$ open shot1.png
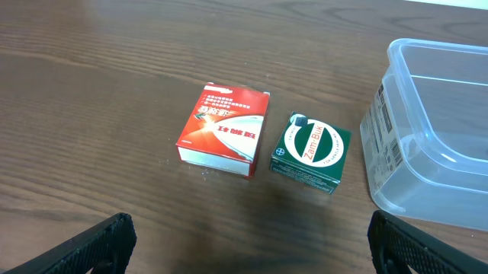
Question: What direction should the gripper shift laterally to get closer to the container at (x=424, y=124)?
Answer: right

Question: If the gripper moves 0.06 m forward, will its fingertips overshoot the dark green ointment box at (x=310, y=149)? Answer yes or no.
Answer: no

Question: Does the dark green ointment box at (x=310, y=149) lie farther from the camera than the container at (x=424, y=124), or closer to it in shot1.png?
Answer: farther

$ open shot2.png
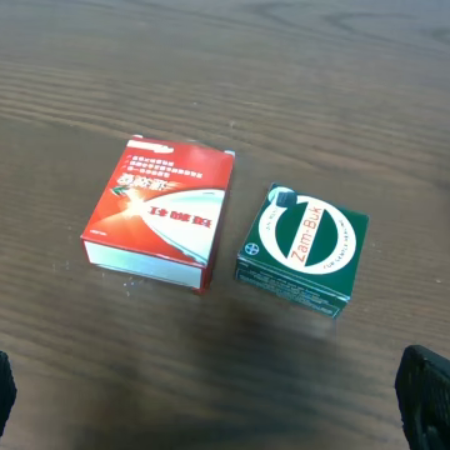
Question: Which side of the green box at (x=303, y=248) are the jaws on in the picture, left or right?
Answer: left

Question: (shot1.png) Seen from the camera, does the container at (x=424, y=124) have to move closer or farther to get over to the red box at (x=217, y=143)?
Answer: farther

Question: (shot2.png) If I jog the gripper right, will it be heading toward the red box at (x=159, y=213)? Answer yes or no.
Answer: no

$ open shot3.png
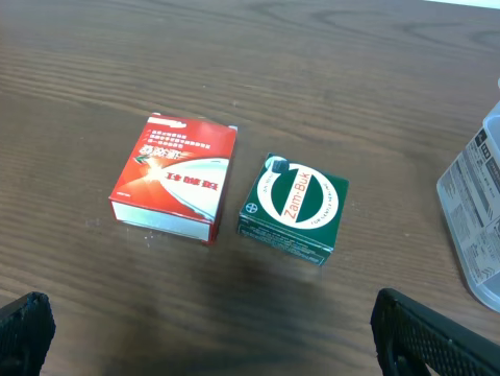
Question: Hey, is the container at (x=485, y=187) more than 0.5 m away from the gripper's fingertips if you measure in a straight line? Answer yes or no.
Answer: no

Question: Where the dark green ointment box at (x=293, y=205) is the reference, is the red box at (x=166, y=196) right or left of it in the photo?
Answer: left

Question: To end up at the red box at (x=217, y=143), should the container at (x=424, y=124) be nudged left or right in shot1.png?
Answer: left

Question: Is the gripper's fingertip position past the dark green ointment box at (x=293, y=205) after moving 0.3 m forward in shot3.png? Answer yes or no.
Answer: yes

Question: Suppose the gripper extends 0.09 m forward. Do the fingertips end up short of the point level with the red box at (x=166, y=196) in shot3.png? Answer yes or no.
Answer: yes

